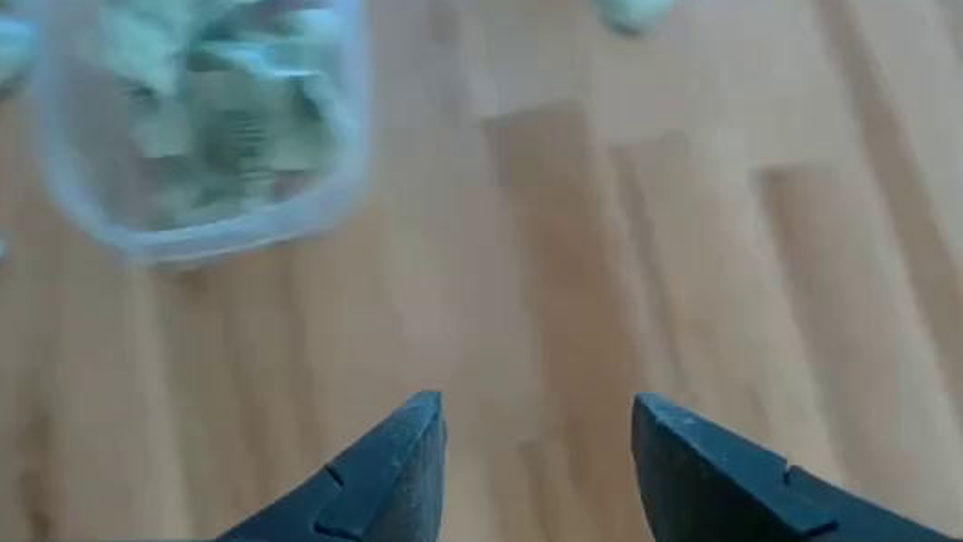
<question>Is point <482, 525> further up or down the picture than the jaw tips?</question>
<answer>down</answer>
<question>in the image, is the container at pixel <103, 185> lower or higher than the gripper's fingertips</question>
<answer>higher</answer>
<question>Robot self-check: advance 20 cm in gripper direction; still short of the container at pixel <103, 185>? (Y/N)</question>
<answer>N</answer>
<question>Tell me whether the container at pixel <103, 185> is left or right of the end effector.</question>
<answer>left</answer>
